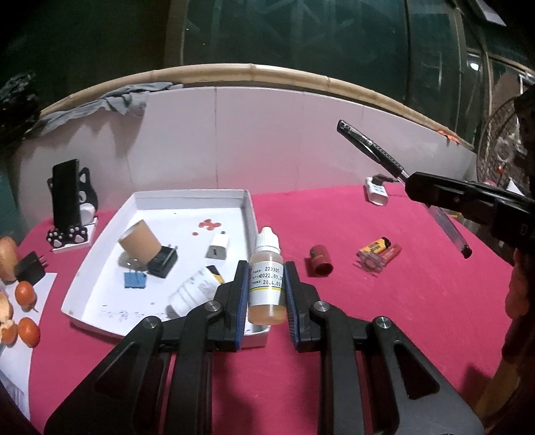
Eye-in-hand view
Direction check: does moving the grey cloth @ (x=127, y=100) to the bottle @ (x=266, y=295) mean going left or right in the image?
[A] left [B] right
B
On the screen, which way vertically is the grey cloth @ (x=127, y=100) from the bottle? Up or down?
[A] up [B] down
A
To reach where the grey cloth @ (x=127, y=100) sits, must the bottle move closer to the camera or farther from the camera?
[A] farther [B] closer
A
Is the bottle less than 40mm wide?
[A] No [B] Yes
B
